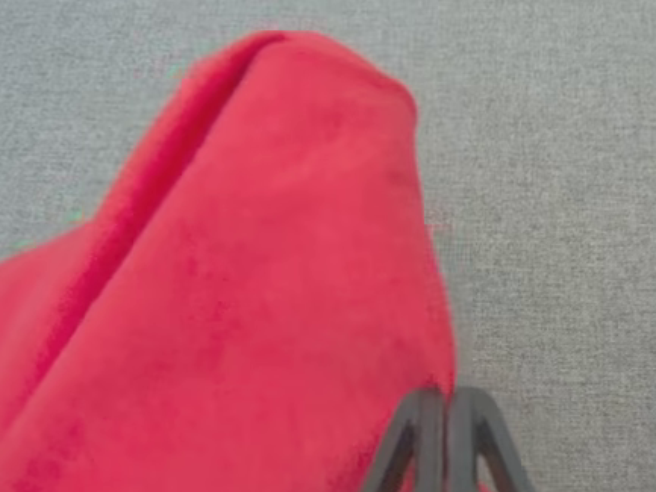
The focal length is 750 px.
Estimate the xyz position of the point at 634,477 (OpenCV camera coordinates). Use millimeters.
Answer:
(84, 64, 190)

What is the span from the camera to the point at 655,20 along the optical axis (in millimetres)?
272

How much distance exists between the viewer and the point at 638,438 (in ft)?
0.639

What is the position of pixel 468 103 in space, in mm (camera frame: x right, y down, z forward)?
(49, -50, 262)

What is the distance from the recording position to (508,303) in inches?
8.69

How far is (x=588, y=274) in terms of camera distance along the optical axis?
8.70 inches

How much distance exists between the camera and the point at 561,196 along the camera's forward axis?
23.7cm

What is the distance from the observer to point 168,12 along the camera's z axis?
0.312m

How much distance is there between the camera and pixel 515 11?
0.284 metres

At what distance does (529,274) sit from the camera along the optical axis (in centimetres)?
22.4

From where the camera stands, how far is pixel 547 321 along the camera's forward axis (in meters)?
0.216

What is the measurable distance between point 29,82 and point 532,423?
0.221 metres

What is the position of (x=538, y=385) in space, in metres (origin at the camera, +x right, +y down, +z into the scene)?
(0.060, 0.040, 0.207)
